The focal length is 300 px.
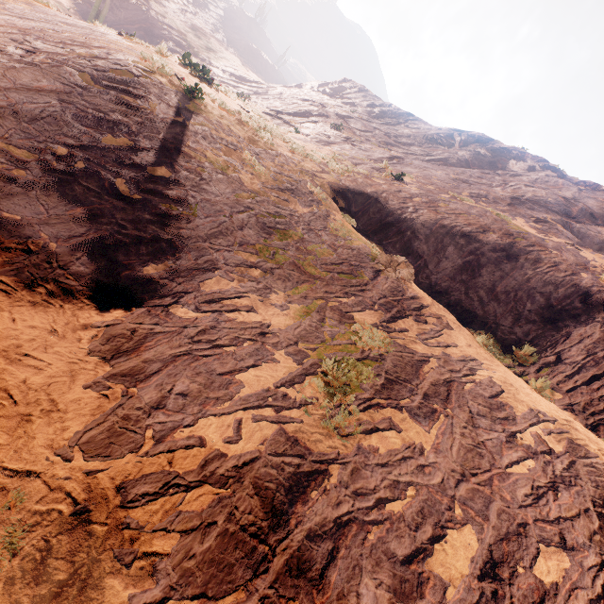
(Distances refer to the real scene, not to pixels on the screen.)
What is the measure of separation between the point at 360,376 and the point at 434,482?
1.73 m

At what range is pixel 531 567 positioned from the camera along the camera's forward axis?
133 inches

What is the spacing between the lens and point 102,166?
6.07 meters

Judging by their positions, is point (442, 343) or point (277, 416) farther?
point (442, 343)

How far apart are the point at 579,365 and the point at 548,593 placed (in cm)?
704

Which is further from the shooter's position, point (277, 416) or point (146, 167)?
point (146, 167)

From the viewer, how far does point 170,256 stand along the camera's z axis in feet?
19.4

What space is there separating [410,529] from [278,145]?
11.5 meters

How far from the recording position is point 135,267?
5535 mm

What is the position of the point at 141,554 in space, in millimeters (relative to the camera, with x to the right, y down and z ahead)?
(-1405, 2204, 2637)

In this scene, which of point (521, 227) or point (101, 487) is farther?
point (521, 227)

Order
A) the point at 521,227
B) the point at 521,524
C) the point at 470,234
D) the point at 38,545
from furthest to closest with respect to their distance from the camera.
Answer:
1. the point at 521,227
2. the point at 470,234
3. the point at 521,524
4. the point at 38,545

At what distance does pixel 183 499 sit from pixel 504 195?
22698mm

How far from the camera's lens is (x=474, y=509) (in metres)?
3.76

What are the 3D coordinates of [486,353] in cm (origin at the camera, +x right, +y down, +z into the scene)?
(423, 118, 693)

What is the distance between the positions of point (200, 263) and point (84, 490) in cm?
406

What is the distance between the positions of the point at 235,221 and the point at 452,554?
688 centimetres

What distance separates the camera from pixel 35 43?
7.02m

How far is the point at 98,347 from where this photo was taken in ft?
14.7

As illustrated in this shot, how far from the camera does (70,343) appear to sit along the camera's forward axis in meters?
4.36

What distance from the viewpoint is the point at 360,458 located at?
391cm

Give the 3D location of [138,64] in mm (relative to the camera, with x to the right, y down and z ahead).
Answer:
(-4363, -6324, 8047)

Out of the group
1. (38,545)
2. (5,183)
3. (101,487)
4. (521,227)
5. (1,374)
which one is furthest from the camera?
(521,227)
